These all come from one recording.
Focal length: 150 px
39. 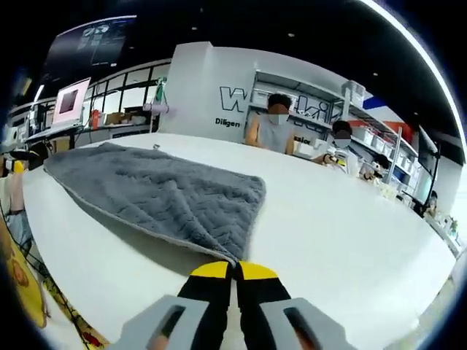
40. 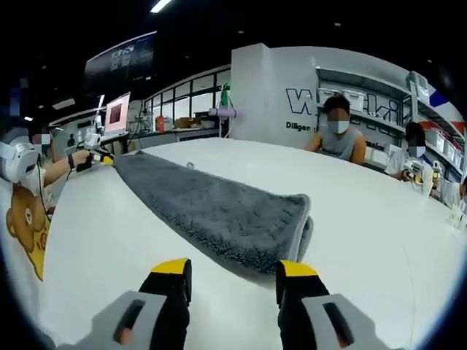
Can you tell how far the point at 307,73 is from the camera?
1.81 m
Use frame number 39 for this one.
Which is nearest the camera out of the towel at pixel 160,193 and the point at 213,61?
The towel at pixel 160,193
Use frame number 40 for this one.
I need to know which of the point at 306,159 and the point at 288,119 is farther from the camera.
The point at 288,119
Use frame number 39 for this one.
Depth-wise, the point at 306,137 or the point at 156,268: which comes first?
The point at 156,268
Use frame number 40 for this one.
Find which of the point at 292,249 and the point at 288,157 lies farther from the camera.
The point at 288,157
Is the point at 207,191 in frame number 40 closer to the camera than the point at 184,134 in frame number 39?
Yes
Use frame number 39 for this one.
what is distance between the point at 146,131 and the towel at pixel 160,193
2.78 m
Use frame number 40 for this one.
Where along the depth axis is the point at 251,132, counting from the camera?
2.73 m
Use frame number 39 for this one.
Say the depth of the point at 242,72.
2.19 m
